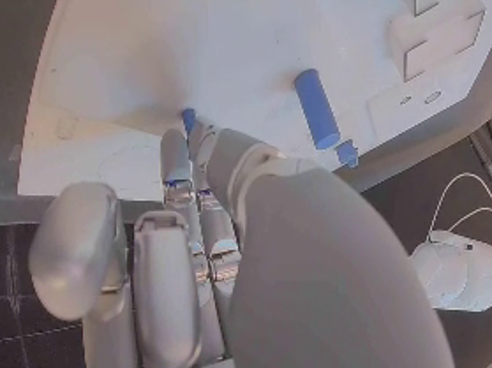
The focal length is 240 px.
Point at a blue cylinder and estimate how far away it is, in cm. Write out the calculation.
Position in the image: (320, 118)
Edges: (304, 71), (329, 146)
Apparent span = sqrt((329 - 304)^2 + (146 - 71)^2) = 79 px
Actual span ≈ 4.2 cm
Distance from the camera = focal length * actual span / apparent span = 240 * 4.2 / 79 = 12.8 cm
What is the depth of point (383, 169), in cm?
54.9
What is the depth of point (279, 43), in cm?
12.3
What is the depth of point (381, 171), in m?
0.56
